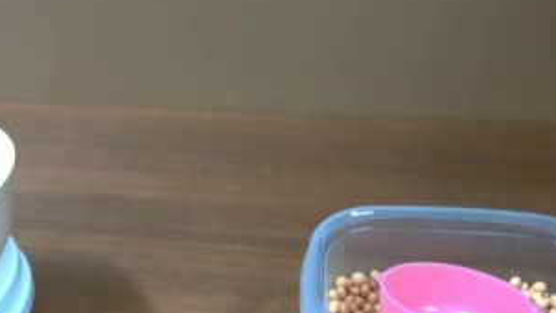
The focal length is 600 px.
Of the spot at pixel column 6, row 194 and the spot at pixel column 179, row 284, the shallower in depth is the spot at pixel column 6, row 194.
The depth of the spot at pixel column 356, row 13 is 57.9 centimeters.
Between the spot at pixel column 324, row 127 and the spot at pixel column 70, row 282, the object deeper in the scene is the spot at pixel column 324, row 127.
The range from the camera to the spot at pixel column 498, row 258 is 33.9 centimeters.
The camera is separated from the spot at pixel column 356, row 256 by 34.1 centimeters.
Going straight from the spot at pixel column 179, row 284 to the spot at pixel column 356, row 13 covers 32.3 centimeters.
